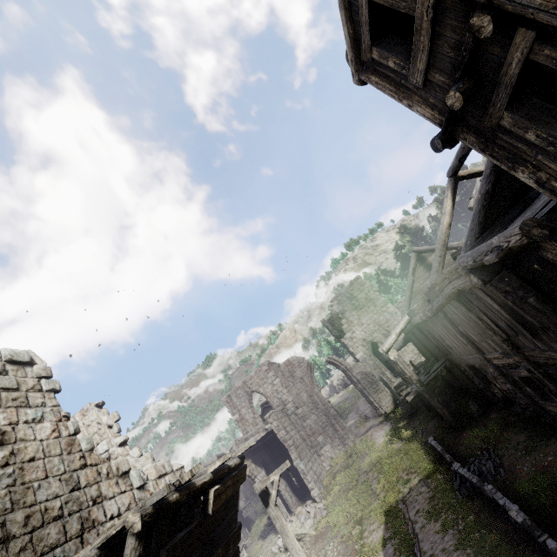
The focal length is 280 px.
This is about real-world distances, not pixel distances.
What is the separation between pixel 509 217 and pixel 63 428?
1223 centimetres

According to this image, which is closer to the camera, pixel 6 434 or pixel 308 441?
pixel 6 434

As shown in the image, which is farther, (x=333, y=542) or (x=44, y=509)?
(x=333, y=542)

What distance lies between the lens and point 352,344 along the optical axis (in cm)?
2716

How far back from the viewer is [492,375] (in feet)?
35.8

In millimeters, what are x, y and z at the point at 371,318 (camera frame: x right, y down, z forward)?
(9158, 3998, 27516)

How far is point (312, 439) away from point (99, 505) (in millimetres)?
21955

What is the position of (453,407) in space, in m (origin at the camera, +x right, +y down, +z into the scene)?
(10.12, 7.46, 16.08)

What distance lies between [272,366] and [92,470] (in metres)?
22.1

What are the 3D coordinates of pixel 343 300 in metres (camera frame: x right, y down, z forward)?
(6.73, 2.30, 28.89)

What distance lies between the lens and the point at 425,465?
13.0 meters

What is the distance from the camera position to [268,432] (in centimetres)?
2216

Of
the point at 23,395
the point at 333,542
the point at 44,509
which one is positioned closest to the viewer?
the point at 44,509

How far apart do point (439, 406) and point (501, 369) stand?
18.0ft

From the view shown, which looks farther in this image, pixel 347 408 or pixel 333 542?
pixel 347 408

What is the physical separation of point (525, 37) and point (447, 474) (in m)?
13.8

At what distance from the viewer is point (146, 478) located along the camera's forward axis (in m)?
7.88

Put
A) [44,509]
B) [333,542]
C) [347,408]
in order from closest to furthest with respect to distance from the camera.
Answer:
1. [44,509]
2. [333,542]
3. [347,408]

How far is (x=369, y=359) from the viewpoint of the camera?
2627cm

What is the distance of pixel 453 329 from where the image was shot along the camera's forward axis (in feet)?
35.3

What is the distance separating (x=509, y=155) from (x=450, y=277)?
4.39 m

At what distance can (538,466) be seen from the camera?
848 centimetres

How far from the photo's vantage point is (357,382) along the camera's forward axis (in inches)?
1014
